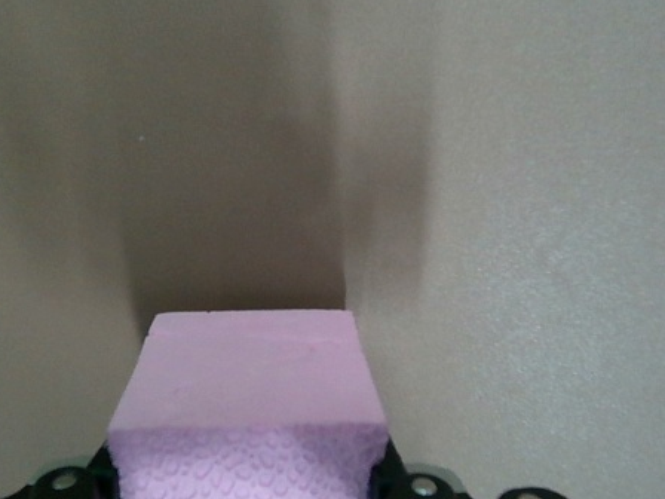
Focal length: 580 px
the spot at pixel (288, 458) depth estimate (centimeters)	12.2
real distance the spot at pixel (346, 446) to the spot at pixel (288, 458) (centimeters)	1.2
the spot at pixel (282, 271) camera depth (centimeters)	18.4
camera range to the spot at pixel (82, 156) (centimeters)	17.8
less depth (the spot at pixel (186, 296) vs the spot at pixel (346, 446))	spot at pixel (346, 446)
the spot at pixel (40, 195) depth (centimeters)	18.3
